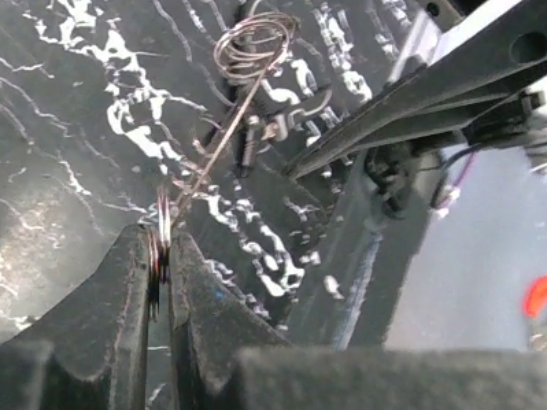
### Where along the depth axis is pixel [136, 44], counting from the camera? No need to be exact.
41 cm

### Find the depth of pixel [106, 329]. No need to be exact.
8 cm

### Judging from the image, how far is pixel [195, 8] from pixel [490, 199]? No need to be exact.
51 cm

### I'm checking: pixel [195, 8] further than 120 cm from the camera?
no

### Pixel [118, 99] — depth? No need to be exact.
39 cm

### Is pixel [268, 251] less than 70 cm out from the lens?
yes

